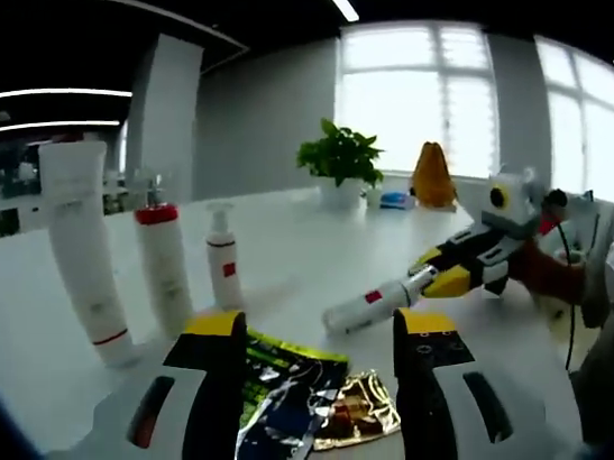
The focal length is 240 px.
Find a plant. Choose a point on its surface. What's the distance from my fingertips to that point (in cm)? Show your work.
Where the fingertips would meet: at (309, 296), depth ≈ 12.4 cm
Plant: at (342, 154), depth ≈ 95.1 cm
Ahead = object depth - fingertip depth = 95.1 - 12.4 = 82.7 cm
Right of the fingertips ≈ 11.9 cm
Down from the fingertips ≈ -25.6 cm
Distance = √(ahead² + right² + down²) = √(82.7² + 11.9² + (-25.6)²) = 87.4 cm
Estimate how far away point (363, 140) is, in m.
0.992
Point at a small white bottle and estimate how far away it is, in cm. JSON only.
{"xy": [220, 240], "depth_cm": 24.4}
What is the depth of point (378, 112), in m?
2.371
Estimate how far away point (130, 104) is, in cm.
226.2
